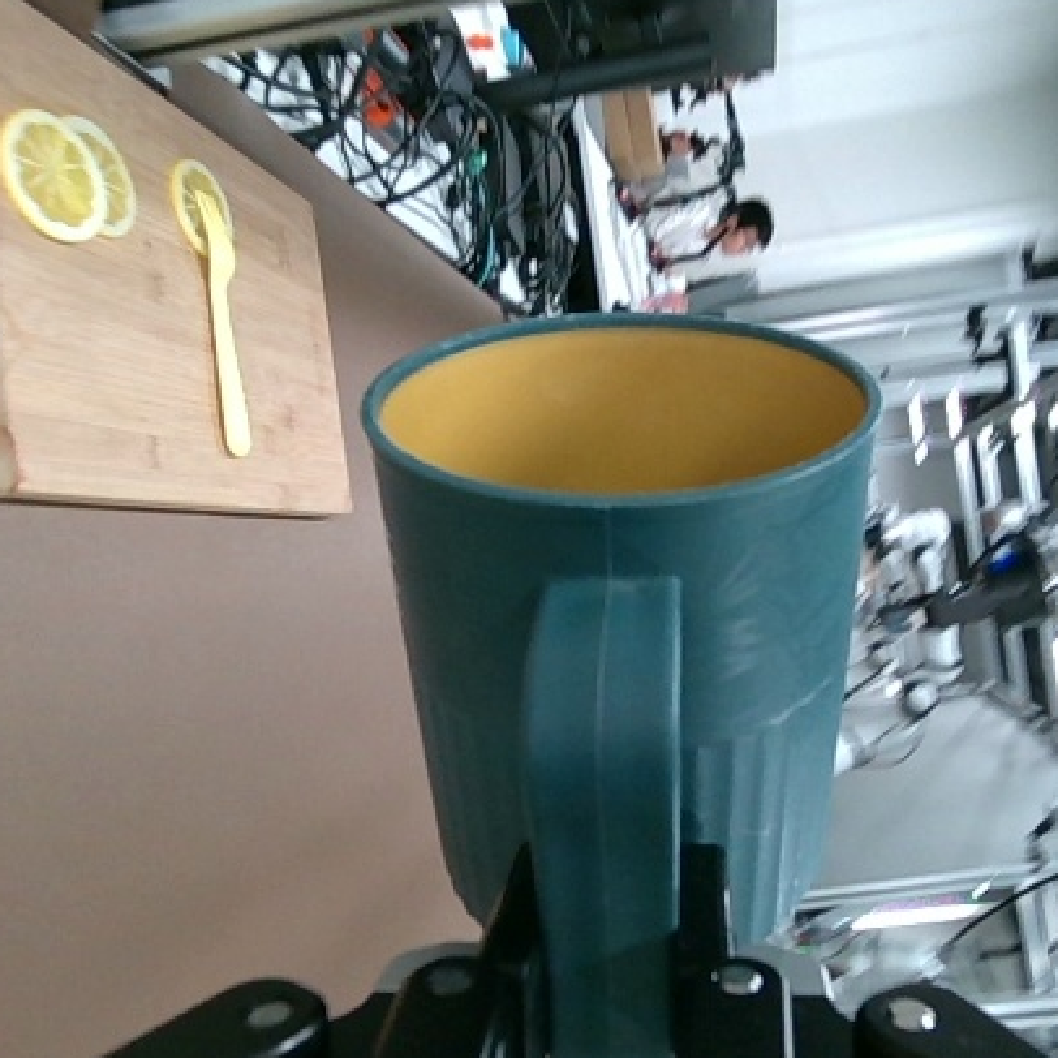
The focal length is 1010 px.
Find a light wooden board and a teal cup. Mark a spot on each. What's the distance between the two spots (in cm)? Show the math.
Light wooden board: at (97, 389), depth ~ 49.5 cm
Teal cup: at (613, 704), depth ~ 11.8 cm
Gap across the image ~ 29.3 cm
Depth gap = 49.5 - 11.8 = 37.7 cm
Straight-line distance = sqrt(gap across the image**2 + depth gap**2) = sqrt(29.3**2 + 37.7**2) = 47.7 cm
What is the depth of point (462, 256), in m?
1.222
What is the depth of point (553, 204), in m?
1.543
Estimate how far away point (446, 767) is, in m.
0.161
